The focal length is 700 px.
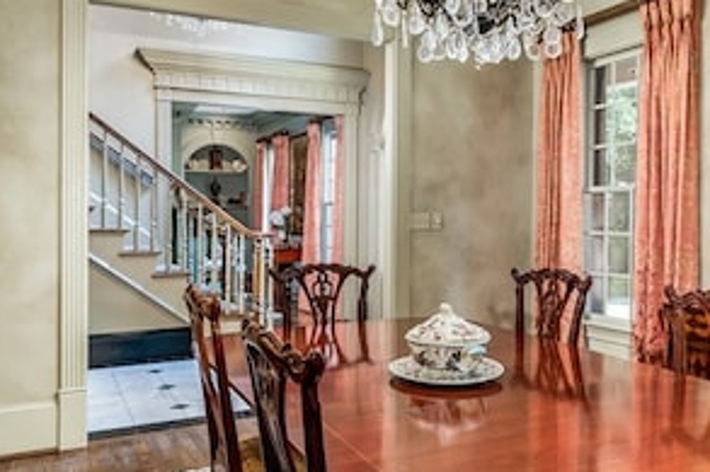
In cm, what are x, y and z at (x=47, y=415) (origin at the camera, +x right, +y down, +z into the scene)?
(-158, 95, 399)

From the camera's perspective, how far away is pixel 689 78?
365 centimetres

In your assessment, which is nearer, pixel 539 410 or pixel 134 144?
pixel 539 410

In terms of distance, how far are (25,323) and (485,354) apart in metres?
2.64

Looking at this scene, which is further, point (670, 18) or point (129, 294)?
point (129, 294)

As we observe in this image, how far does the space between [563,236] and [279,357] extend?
143 inches

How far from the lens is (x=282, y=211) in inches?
405

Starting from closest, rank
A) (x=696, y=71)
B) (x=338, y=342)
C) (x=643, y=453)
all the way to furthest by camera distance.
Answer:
(x=643, y=453) → (x=338, y=342) → (x=696, y=71)

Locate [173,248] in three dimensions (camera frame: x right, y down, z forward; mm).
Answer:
(-1723, 120, 7267)

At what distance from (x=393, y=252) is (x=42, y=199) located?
6.75 ft

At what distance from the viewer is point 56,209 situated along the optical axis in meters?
4.03

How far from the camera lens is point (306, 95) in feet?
23.8

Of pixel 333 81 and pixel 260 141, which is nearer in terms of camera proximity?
pixel 333 81

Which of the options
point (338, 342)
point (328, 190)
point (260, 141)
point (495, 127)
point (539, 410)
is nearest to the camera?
point (539, 410)

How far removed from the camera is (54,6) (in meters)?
4.00

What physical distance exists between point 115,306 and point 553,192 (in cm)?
396

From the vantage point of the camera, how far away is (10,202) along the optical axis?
3.96 metres

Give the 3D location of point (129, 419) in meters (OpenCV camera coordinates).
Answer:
(-1.36, 1.15, 4.64)

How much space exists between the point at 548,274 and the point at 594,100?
2156mm

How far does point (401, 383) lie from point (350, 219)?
4.83 meters

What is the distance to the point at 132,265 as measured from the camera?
6.62 m

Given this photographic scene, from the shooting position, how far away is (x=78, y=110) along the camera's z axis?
4.05 m

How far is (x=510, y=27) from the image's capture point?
2.40 metres
